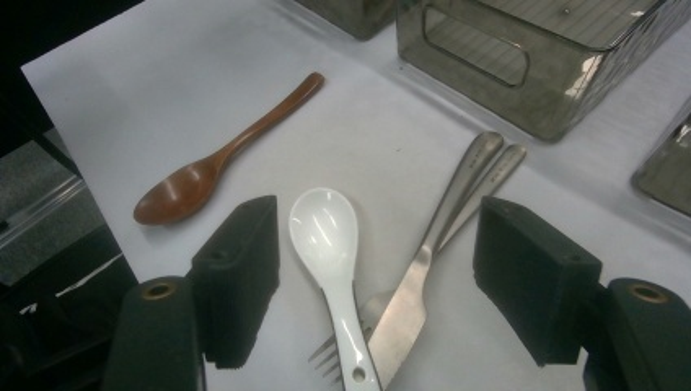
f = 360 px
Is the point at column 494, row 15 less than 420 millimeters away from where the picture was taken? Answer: yes
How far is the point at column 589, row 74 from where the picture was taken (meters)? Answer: 0.187 meters
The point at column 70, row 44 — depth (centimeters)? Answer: 40.3 centimeters
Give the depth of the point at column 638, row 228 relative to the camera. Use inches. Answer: 8.0 inches
